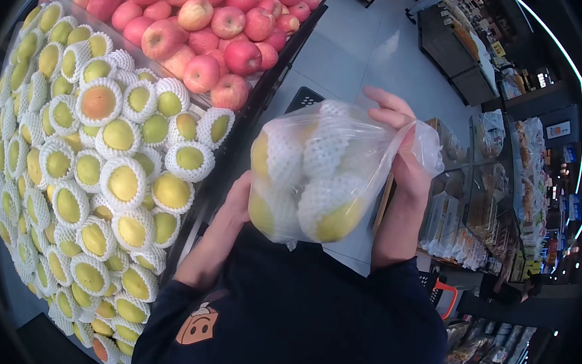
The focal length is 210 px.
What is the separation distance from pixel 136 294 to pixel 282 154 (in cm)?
43.2

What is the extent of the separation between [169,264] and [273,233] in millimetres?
290

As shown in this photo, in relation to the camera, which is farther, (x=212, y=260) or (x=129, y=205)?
(x=212, y=260)

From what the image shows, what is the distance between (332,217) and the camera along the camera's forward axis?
212mm

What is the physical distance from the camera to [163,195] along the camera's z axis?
0.350 m

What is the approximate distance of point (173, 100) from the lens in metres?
0.354

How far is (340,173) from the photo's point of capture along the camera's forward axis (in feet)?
0.695

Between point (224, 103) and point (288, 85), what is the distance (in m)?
1.266

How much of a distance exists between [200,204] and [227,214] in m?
0.176

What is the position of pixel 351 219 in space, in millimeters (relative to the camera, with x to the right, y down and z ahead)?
(66, 41, 218)

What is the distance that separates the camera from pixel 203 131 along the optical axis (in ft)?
1.256

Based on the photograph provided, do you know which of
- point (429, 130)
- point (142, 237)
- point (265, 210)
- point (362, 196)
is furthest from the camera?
point (142, 237)

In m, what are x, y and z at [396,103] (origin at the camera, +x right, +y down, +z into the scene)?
(0.116, -0.084, 0.195)

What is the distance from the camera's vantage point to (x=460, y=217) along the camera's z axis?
39.72 inches

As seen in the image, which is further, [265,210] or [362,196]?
[265,210]

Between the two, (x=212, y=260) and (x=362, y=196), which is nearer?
(x=362, y=196)

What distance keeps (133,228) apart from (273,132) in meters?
0.301

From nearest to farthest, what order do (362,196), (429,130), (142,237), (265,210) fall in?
(429,130)
(362,196)
(265,210)
(142,237)

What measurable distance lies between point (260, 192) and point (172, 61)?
34.8cm

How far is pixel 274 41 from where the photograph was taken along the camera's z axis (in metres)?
0.467

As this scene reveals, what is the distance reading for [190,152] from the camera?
14.71 inches

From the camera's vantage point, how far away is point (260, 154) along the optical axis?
241 mm

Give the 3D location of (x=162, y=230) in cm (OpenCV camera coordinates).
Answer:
(-25.2, 9.8, 34.5)
